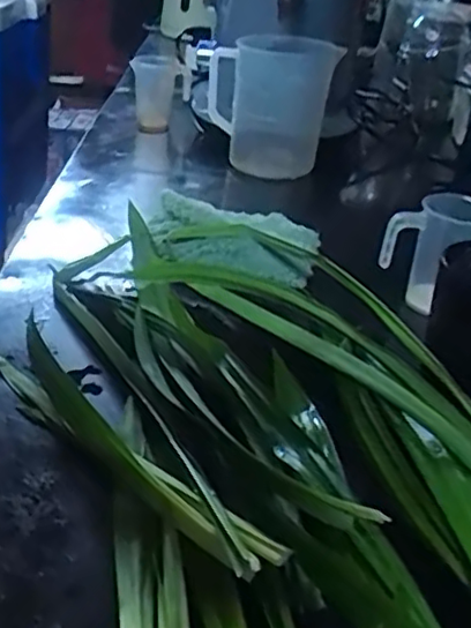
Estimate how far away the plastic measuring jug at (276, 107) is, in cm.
80.4
